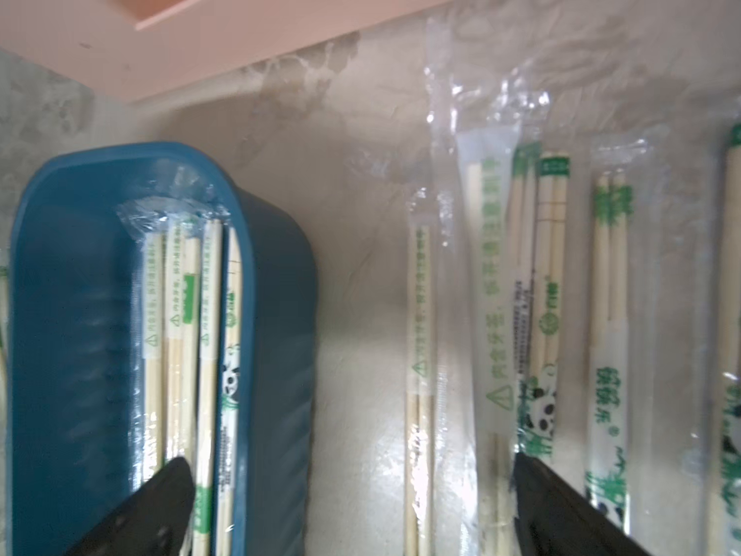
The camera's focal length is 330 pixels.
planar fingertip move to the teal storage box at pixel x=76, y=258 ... left 17.3 centimeters, up 1.4 centimeters
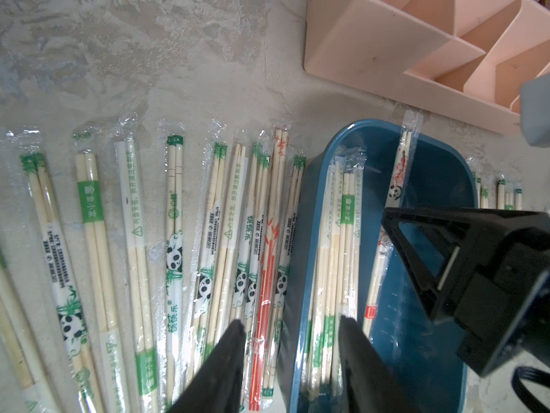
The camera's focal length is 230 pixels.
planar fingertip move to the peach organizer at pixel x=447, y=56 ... right 14.7 centimeters, up 10.4 centimeters
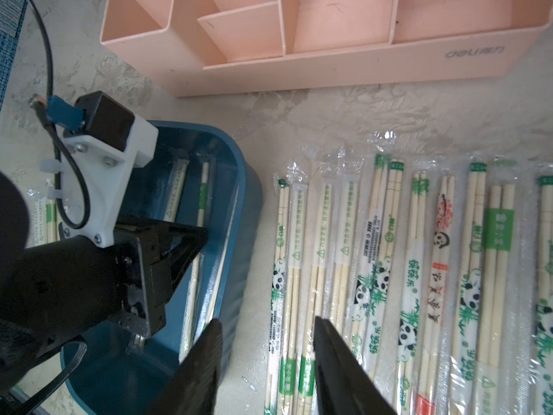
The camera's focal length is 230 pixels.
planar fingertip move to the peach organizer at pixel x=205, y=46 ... left 6.2 centimeters, up 11.5 centimeters
